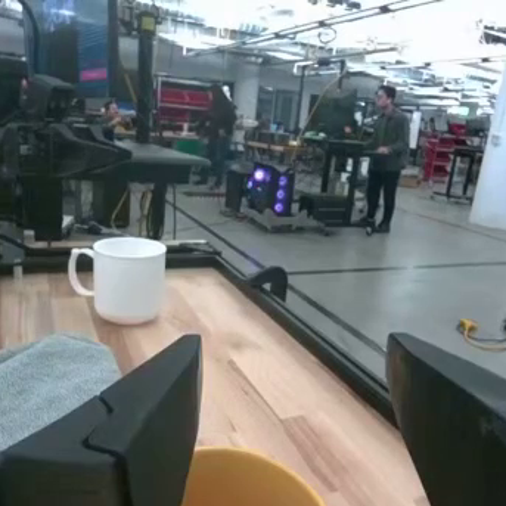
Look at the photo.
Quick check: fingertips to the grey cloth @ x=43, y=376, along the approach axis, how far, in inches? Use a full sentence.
Measured along the approach axis, the fingertips are short of the grey cloth @ x=43, y=376 by 9.7 inches.
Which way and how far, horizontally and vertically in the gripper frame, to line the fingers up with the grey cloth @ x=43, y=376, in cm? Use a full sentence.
To center the grey cloth @ x=43, y=376 on the tool axis, the gripper moves 18.3 centimetres left and 17.1 centimetres down.
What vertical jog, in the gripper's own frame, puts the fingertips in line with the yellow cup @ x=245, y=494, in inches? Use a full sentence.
For the arm to point straight at the yellow cup @ x=245, y=494, its up/down shift in the tool frame is 4.6 inches down.
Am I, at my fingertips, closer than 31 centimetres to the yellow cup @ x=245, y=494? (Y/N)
Y.
